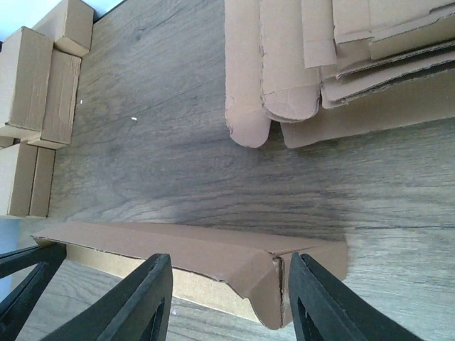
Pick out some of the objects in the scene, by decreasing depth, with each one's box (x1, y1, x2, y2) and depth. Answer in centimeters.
- small brown cardboard box: [33, 0, 94, 57]; 51.6 cm
- small brown cardboard box: [26, 50, 81, 149]; 51.6 cm
- small brown cardboard box: [0, 144, 38, 217]; 50.3 cm
- small brown cardboard box: [0, 27, 53, 138]; 48.0 cm

